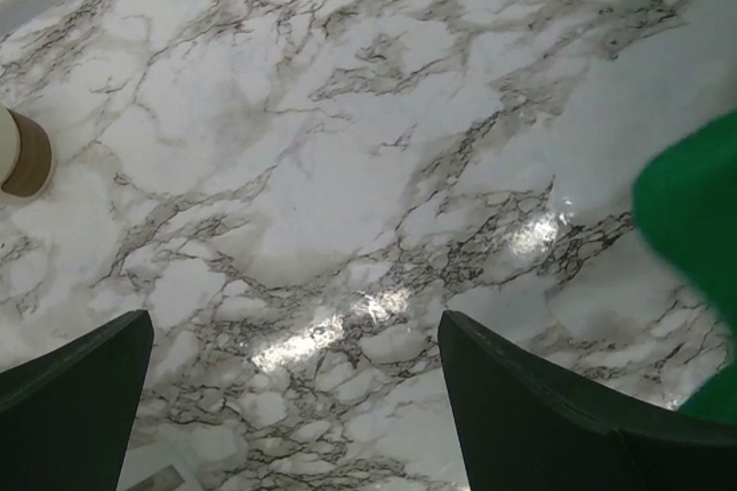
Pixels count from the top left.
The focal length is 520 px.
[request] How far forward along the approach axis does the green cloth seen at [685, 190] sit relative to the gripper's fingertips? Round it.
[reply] roughly 13 centimeters
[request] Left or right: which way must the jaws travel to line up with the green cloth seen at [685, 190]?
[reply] right
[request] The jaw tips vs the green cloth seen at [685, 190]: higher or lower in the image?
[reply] lower
